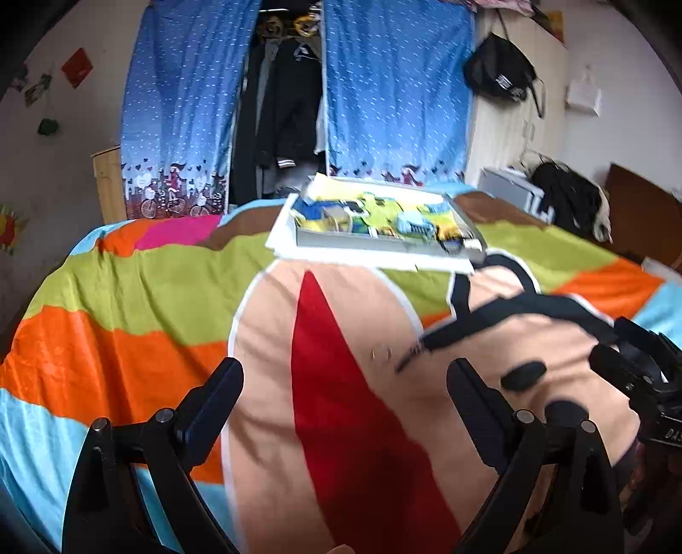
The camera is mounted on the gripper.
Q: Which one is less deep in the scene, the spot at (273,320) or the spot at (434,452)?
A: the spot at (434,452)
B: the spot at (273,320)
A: A
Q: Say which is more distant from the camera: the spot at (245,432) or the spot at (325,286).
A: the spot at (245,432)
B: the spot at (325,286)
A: B
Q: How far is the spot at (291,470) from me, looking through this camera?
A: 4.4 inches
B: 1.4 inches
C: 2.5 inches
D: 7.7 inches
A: D
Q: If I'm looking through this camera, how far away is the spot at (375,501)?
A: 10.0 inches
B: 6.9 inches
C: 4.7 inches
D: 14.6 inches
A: B
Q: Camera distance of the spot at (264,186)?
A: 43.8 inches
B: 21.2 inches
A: A
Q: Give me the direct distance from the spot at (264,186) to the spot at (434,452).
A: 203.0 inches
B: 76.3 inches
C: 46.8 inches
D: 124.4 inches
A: C
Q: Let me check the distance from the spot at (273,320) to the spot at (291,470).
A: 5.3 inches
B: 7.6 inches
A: B
